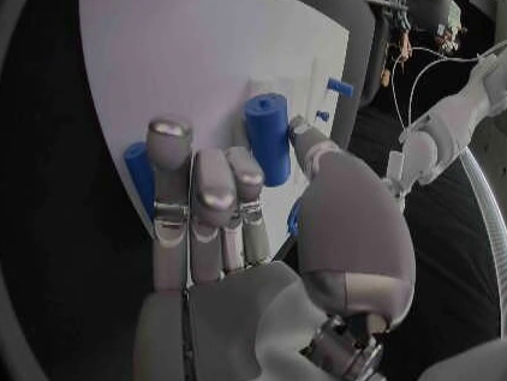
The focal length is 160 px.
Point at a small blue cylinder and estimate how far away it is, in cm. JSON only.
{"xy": [136, 158], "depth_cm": 6.5}
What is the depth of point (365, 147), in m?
1.673
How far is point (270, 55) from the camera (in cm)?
13.0
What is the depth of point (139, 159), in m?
0.066
